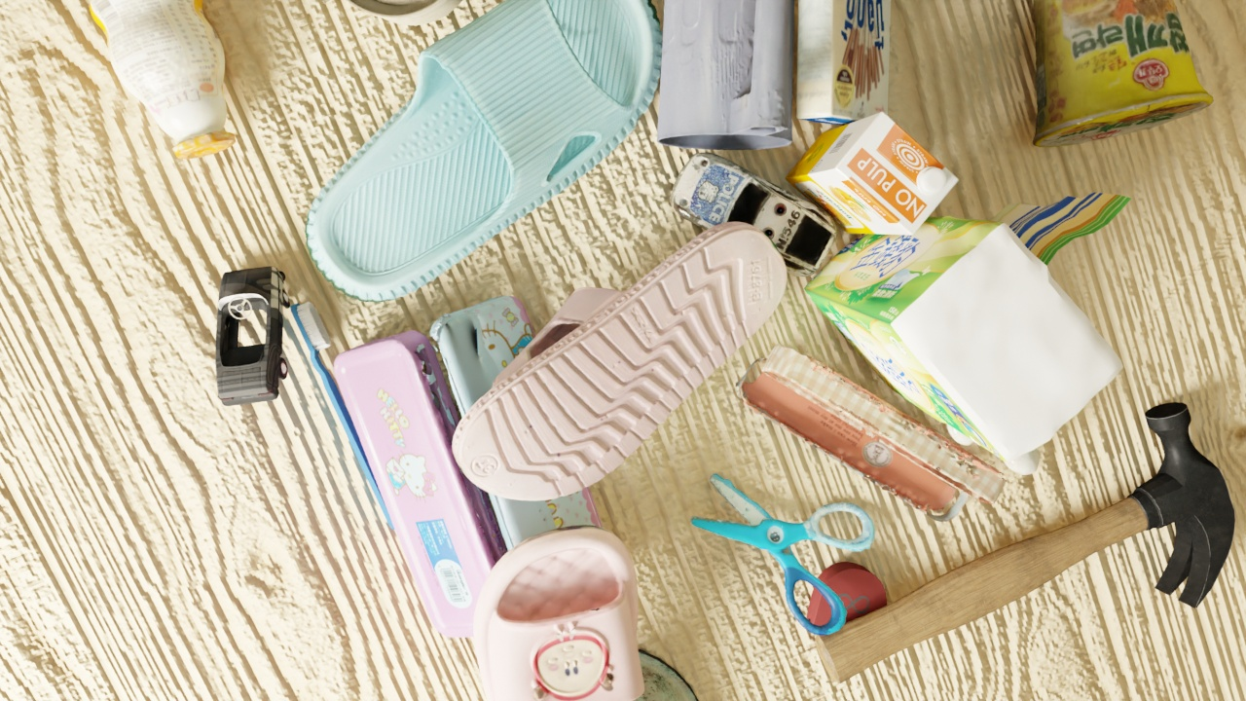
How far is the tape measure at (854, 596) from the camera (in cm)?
64.2
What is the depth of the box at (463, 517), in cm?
59.4
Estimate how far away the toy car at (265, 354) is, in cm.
56.7
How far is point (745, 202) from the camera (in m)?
0.57
